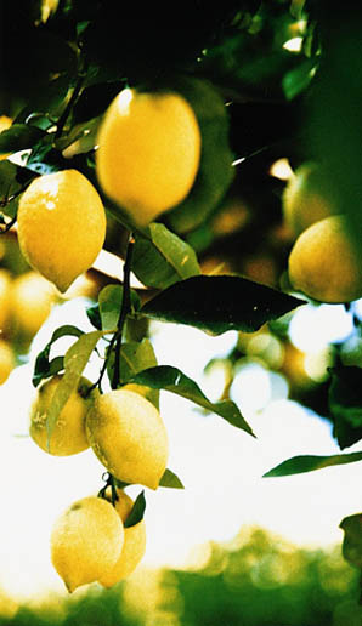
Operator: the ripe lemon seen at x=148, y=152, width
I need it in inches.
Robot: A gripper closing on the ripe lemon seen at x=148, y=152 needs an opening of about 2.3 inches.
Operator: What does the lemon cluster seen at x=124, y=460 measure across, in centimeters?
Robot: To fit around the lemon cluster seen at x=124, y=460, the fingers should spread 9.5 centimeters.
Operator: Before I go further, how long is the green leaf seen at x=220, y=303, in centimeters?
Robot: Measured end to end, the green leaf seen at x=220, y=303 is approximately 11.3 centimeters.
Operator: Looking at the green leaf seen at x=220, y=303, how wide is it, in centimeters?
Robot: The real width of the green leaf seen at x=220, y=303 is roughly 4.1 centimeters.
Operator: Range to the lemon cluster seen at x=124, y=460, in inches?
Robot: The camera sees the lemon cluster seen at x=124, y=460 at a depth of 31.4 inches.
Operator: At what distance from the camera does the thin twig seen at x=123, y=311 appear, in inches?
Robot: The thin twig seen at x=123, y=311 sits 34.6 inches from the camera.
